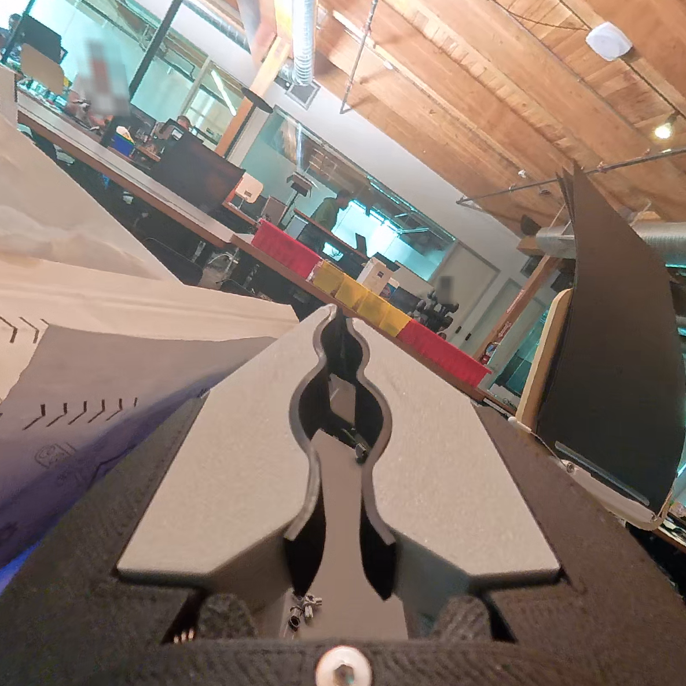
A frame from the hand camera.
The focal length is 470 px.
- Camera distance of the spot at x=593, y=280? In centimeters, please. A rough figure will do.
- Depth: 61 cm.
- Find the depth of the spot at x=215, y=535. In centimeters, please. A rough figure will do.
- Roughly 7 cm from the viewpoint.
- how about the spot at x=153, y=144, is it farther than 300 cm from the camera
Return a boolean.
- True
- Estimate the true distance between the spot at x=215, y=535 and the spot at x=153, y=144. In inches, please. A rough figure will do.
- About 186 in.
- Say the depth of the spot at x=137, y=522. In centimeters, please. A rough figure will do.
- Roughly 7 cm.
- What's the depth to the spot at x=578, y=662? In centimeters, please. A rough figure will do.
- That's 5 cm.
